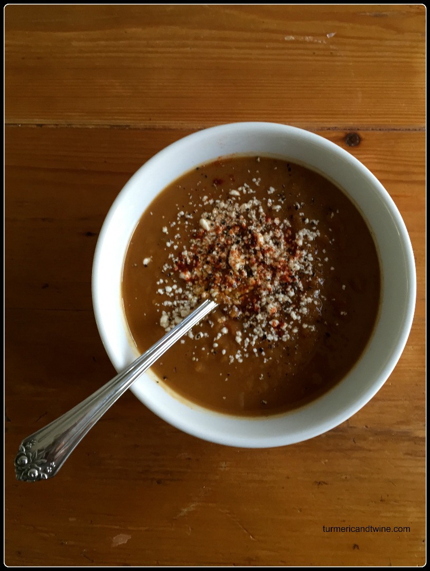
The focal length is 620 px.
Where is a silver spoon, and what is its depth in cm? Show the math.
Pixel: (90, 409)
Edge pixels: (16, 478), (213, 301)
Span in pixels = sqrt((213 - 16)^2 + (478 - 301)^2) = 265 px
Actual span: about 12.1 cm
Depth = focal length * actual span / span in pixels = 620 * 12.1 / 265 = 28.3 cm
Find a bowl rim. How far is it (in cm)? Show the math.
Pixel: (256, 421)
Edge pixels: (256, 121), (260, 446)
Span in pixels = sqrt((260 - 256)^2 + (446 - 121)^2) = 325 px
Actual span: about 15.6 cm
Depth = focal length * actual span / span in pixels = 620 * 15.6 / 325 = 29.8 cm
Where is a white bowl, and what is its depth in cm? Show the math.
Pixel: (389, 262)
Edge pixels: (158, 155), (361, 406)
Span in pixels = sqrt((361 - 158)^2 + (406 - 155)^2) = 323 px
Actual span: about 15.9 cm
Depth = focal length * actual span / span in pixels = 620 * 15.9 / 323 = 30.5 cm
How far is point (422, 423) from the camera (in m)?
0.342
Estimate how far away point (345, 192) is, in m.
0.316
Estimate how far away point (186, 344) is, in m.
0.318
